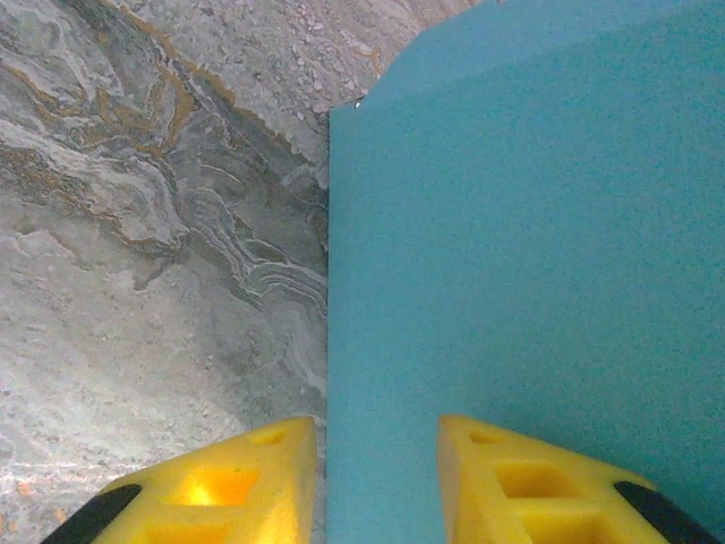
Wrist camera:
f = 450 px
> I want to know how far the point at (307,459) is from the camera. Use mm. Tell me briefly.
Roughly 84 mm from the viewpoint.
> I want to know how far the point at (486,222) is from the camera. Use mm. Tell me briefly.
Roughly 94 mm from the viewpoint.
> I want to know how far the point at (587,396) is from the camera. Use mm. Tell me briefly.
Roughly 75 mm from the viewpoint.
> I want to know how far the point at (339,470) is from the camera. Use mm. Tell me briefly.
Roughly 166 mm from the viewpoint.
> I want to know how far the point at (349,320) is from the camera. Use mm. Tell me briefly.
Roughly 151 mm from the viewpoint.
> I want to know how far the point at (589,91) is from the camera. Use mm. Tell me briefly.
Roughly 79 mm from the viewpoint.
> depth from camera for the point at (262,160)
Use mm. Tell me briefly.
Maybe 151 mm.
